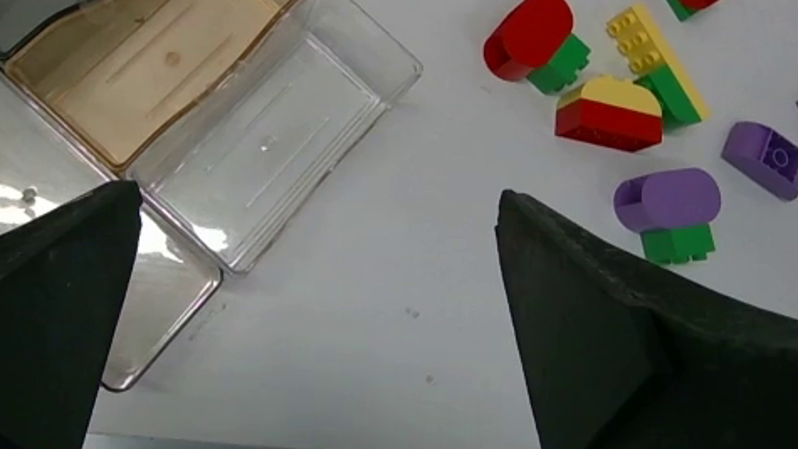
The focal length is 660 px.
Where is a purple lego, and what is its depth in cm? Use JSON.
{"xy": [756, 150], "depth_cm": 47.7}
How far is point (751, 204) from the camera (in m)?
0.490
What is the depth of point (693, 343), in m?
0.067
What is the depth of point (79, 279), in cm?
11.7
